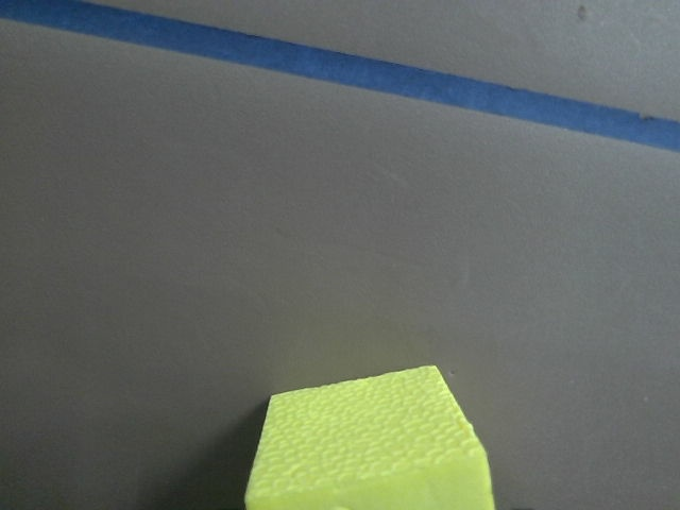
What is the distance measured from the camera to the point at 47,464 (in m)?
0.18

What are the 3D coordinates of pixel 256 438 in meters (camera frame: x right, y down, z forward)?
(-0.031, 0.066, 0.181)

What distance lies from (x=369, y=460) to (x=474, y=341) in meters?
0.07

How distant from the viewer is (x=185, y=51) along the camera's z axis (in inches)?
6.35

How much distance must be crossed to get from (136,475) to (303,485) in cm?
9.2

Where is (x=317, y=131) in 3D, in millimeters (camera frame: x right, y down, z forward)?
(-8, -43, 166)

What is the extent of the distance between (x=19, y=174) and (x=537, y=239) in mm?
178

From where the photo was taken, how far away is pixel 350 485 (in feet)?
0.39

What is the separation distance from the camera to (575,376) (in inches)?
7.10

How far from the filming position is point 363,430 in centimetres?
14.3

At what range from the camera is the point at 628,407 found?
0.18 metres

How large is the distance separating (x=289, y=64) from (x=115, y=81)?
2.26 inches

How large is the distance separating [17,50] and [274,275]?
11.1 cm

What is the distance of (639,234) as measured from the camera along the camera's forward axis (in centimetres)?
17.3

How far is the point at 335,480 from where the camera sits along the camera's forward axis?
12.2 cm

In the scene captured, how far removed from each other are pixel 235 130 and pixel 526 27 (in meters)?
0.10

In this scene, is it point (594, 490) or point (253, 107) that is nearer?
point (253, 107)

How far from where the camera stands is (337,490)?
120 millimetres

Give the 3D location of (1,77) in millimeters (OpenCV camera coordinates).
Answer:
(-111, -59, 161)

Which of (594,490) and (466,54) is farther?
(594,490)
